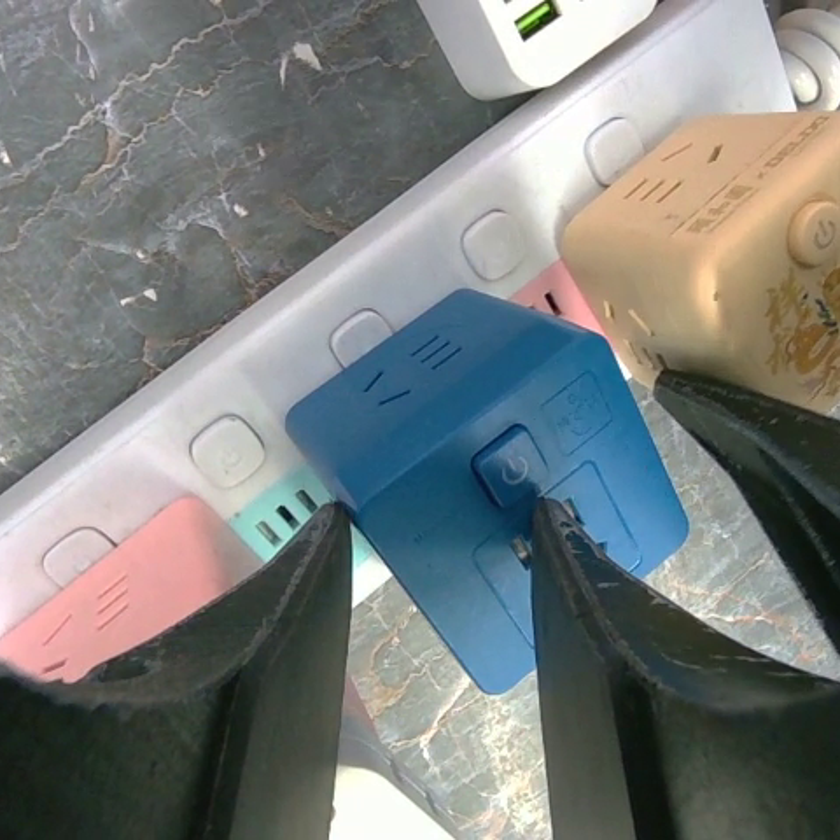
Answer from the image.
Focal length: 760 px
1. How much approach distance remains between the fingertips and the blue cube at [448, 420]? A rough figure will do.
1 centimetre in the pointing direction.
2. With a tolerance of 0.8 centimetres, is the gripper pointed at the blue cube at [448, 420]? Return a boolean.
false
